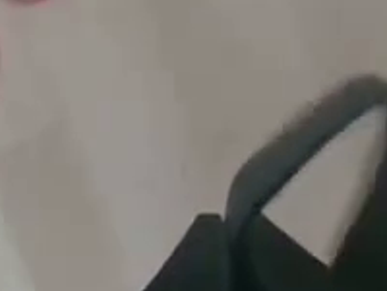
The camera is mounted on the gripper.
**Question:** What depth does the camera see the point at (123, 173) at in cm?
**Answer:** 24.2 centimetres.

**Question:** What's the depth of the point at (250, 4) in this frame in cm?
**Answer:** 21.7 centimetres.

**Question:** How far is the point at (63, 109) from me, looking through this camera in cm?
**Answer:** 24.3 centimetres.

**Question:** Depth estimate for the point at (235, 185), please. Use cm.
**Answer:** 23.1 centimetres.

